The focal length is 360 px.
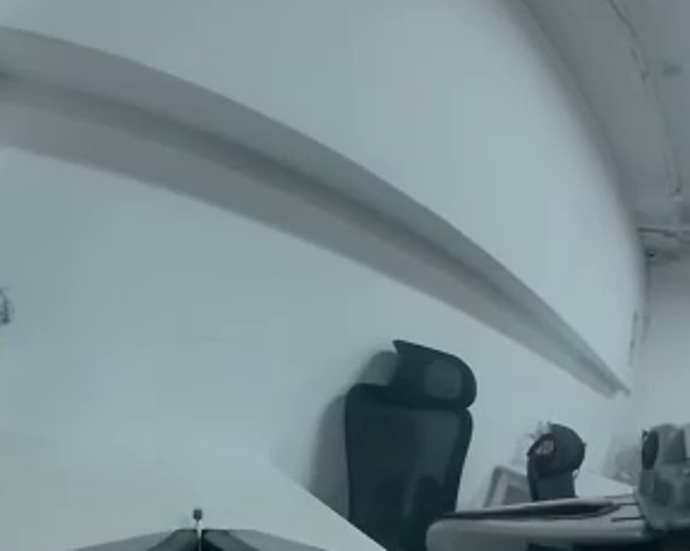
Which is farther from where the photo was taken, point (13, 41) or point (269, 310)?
point (269, 310)

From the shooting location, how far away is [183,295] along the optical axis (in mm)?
695

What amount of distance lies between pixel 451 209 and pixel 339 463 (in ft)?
2.540

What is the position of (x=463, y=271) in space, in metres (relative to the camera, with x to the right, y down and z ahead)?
(0.430, -0.019, 1.403)

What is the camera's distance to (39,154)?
51.2 centimetres

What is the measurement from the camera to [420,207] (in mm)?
994

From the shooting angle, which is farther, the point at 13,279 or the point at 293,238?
the point at 293,238

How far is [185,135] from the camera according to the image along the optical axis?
2.371 feet

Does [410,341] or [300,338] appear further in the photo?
[410,341]

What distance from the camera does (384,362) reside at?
1.108 m

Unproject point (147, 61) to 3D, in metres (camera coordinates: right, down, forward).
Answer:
(-0.294, -0.380, 0.522)

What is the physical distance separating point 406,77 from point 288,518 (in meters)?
1.059

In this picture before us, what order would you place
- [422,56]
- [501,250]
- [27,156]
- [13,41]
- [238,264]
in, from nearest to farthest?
[13,41] < [27,156] < [238,264] < [422,56] < [501,250]

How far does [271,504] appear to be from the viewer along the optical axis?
22.79 inches

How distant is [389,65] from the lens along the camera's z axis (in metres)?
0.933

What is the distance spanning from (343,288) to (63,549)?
0.860m

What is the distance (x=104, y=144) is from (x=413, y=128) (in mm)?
735

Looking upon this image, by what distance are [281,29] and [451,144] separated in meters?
0.575

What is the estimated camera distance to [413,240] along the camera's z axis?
120.7 cm

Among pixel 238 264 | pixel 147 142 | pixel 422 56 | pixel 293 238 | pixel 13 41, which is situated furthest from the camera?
pixel 422 56

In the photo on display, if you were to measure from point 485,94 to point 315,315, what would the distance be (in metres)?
0.989

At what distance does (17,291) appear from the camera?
46.6 centimetres

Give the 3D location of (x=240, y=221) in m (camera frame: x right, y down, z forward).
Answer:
(-0.225, -0.126, 0.801)
